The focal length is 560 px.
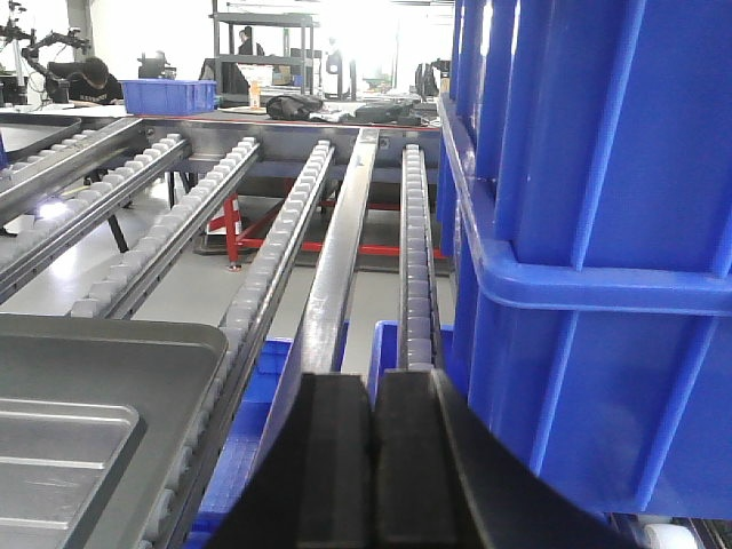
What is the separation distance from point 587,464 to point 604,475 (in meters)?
0.013

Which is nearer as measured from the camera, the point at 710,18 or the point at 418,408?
the point at 418,408

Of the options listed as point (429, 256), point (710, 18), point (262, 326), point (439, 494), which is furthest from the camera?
point (429, 256)

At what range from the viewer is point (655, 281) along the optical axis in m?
0.261

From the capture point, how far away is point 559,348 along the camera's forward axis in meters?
0.291

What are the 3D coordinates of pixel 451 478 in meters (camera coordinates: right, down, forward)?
(0.012, 0.031, 0.080)

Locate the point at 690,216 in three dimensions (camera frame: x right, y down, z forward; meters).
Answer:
(0.147, -0.018, 0.259)

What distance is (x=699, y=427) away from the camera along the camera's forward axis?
0.307 m

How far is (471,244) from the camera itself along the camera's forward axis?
304mm

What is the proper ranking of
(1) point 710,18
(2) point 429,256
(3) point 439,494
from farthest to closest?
1. (2) point 429,256
2. (1) point 710,18
3. (3) point 439,494

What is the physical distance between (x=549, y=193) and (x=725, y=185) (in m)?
0.074

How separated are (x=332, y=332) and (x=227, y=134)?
0.732 m

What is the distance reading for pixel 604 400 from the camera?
30.6 cm

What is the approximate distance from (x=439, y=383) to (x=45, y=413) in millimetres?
408

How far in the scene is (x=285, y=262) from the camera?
2.208ft

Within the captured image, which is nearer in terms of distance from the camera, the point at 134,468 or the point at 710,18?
the point at 710,18

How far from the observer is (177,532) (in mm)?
329

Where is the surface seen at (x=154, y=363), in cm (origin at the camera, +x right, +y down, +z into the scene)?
(-15.8, 8.1, 42.9)

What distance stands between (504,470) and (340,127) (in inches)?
42.33

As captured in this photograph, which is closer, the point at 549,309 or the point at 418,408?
the point at 418,408

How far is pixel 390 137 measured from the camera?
1.108 meters

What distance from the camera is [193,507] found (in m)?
0.352

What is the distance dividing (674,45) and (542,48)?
5.2 cm
